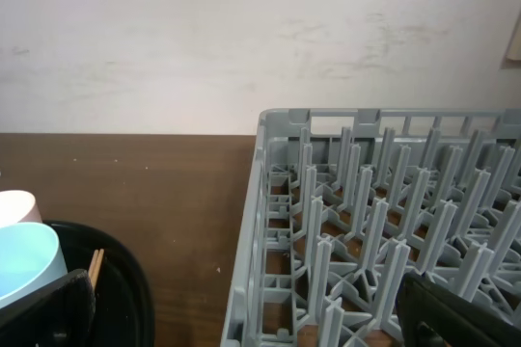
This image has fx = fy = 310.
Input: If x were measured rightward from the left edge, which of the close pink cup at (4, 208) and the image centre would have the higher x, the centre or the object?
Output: the centre
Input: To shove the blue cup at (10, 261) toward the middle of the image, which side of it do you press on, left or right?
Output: left
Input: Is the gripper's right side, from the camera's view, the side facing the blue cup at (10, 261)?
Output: no
